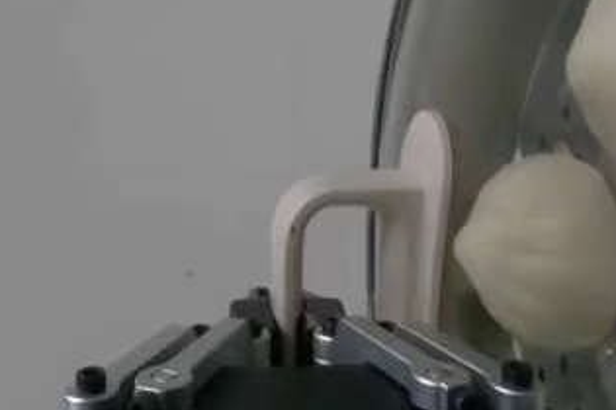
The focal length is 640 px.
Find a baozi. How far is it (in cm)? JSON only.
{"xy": [542, 241], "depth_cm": 23.4}
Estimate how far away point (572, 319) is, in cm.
23.1
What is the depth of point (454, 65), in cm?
28.3
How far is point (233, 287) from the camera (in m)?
0.521
